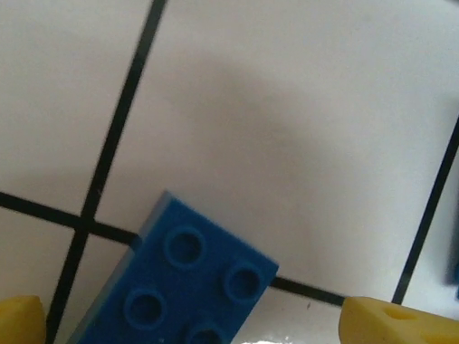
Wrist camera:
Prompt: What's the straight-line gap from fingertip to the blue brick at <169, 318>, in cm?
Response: about 0.9 cm

